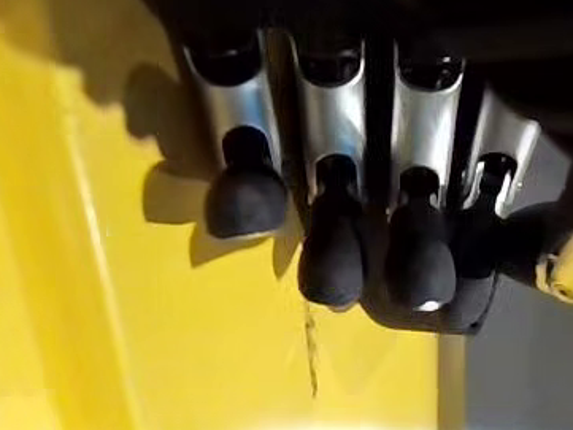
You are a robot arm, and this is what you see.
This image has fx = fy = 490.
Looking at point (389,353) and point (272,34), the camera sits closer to point (272,34).
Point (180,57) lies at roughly 0.115 m from the camera.
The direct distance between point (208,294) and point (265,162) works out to 0.037 m.
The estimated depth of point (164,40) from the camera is 0.111 m.
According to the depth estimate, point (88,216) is 0.098 m from the camera.
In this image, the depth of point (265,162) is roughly 0.111 m.
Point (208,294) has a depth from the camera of 0.125 m.
